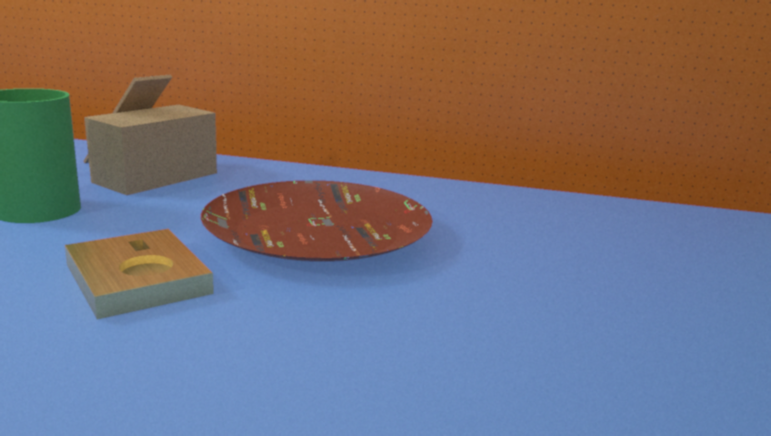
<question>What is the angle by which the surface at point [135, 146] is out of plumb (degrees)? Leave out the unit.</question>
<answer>0</answer>
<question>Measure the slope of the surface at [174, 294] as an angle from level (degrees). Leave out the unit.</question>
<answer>90</answer>
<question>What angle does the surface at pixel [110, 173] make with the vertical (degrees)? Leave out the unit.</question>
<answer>0</answer>
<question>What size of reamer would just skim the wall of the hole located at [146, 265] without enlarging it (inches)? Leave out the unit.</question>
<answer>1.4</answer>
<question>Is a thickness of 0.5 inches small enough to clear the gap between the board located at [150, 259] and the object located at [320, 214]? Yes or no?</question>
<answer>yes</answer>
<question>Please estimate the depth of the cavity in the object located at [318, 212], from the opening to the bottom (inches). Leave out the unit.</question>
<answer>0.6</answer>
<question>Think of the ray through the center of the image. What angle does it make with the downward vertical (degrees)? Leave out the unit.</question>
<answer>70</answer>
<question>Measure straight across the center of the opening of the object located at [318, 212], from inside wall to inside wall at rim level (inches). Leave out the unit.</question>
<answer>7.8</answer>
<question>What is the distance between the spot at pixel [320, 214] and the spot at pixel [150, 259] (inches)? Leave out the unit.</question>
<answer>7.1</answer>
